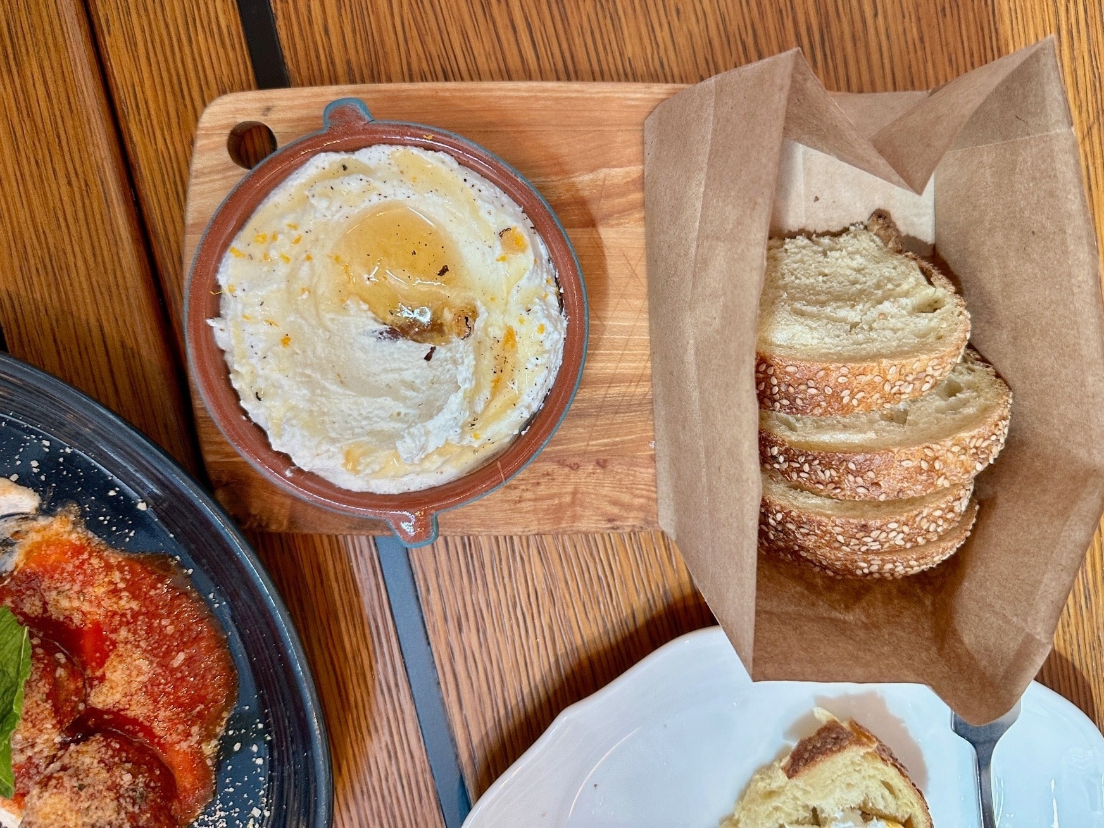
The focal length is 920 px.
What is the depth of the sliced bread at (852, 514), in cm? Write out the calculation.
Edges: (760, 509), (959, 518)
Actual span ~ 7.2 cm
Span in pixels = sqrt((959 - 760)**2 + (518 - 509)**2) = 199 px
Distance = focal length * actual span / span in pixels = 920 * 7.2 / 199 = 33.3 cm
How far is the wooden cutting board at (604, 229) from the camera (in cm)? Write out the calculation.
Edges: (183, 263), (646, 263)
Actual span ~ 17.4 cm
Span in pixels = 646 - 183 = 463 px
Distance = focal length * actual span / span in pixels = 920 * 17.4 / 463 = 34.6 cm
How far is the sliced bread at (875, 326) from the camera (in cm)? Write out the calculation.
Edges: (758, 312), (968, 314)
Actual span ~ 7.5 cm
Span in pixels = sqrt((968 - 758)**2 + (314 - 312)**2) = 210 px
Distance = focal length * actual span / span in pixels = 920 * 7.5 / 210 = 32.9 cm
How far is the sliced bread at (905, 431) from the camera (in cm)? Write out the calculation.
Edges: (764, 466), (1011, 391)
Actual span ~ 9.3 cm
Span in pixels = sqrt((1011 - 764)**2 + (466 - 391)**2) = 258 px
Distance = focal length * actual span / span in pixels = 920 * 9.3 / 258 = 33.2 cm
